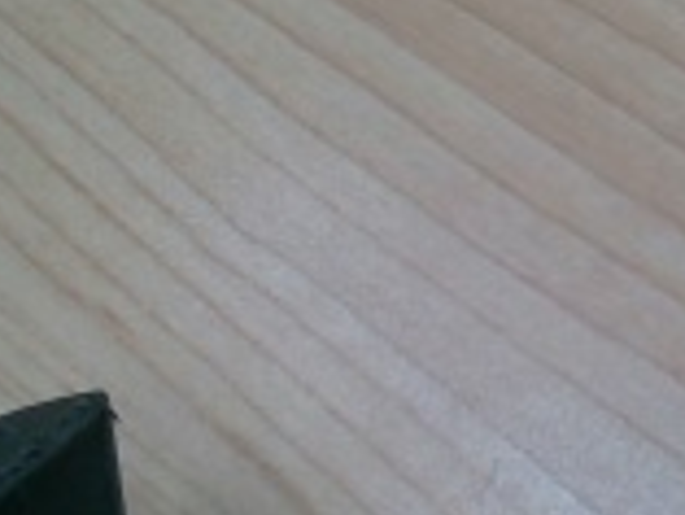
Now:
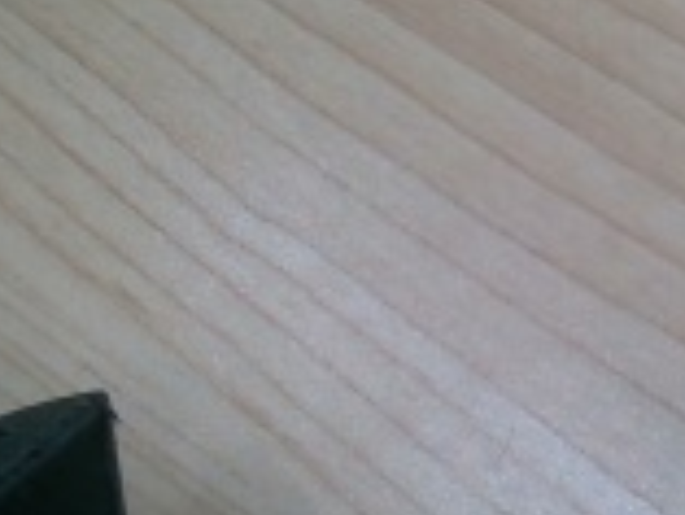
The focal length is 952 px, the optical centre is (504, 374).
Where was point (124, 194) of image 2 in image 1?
[111, 212]
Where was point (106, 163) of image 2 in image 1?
[95, 180]
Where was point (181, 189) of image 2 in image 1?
[169, 208]
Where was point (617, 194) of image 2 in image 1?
[610, 221]
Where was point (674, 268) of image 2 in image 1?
[666, 298]
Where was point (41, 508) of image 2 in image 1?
on the gripper
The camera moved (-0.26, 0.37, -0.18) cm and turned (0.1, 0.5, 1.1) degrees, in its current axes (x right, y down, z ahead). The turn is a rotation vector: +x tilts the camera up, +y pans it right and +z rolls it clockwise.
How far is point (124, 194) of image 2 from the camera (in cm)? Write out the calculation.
In image 1: (111, 212)
Lens distortion: small
Without the rotation = (111, 212) rotated by (-0.1, -0.5, -1.1) degrees = (98, 221)
Shift in y = 221 - 194 = 27 px
Pixels from centre = 221 - 374 = -153 px
Depth = (focal length · move down - pixels from centre · move ahead) / shift = (952 · 0.37 - (-153) · (-0.18)) / 27 = (352.24 - 27.54) / 27 = 324.7 / 27 = 12.0 cm
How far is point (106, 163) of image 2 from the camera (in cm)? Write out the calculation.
In image 1: (95, 180)
Lens distortion: small
Without the rotation = (95, 180) rotated by (-0.1, -0.5, -1.1) degrees = (82, 189)
Shift in y = 189 - 163 = 26 px
Pixels from centre = 189 - 374 = -185 px
Depth = (focal length · move down - pixels from centre · move ahead) / shift = (952 · 0.37 - (-185) · (-0.18)) / 26 = (352.24 - 33.3) / 26 = 318.94 / 26 = 12.3 cm
